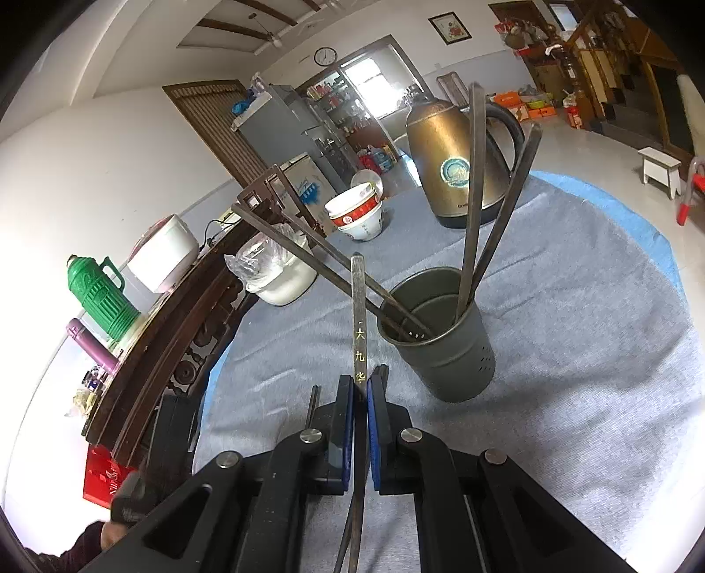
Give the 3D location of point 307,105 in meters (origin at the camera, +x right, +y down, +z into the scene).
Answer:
(-0.638, -2.706, 2.772)

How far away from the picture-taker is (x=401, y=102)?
344.3cm

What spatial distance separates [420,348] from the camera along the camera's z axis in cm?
18.2

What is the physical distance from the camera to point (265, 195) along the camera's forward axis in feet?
5.124

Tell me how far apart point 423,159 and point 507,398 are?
369mm

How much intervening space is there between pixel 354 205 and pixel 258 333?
1.148ft

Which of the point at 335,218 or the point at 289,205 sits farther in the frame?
the point at 289,205

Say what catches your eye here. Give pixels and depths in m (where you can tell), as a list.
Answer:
- wooden sideboard (176, 331): 0.553 m
- white lidded pot (282, 278): 0.548 m
- bronze kettle (454, 163): 0.349 m
- holder cup (441, 335)

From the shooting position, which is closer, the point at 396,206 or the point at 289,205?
the point at 396,206

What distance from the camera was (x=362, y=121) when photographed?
3.610 metres

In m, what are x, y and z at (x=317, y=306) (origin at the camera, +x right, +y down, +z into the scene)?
(-0.073, -0.008, 0.513)

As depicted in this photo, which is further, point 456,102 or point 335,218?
point 456,102

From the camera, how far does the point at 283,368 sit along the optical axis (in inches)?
17.05

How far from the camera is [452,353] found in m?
0.184

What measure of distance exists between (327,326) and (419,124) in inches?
14.32

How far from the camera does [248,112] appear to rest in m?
2.192

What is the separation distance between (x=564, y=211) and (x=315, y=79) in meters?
4.650

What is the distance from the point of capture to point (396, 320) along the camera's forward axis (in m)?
0.229
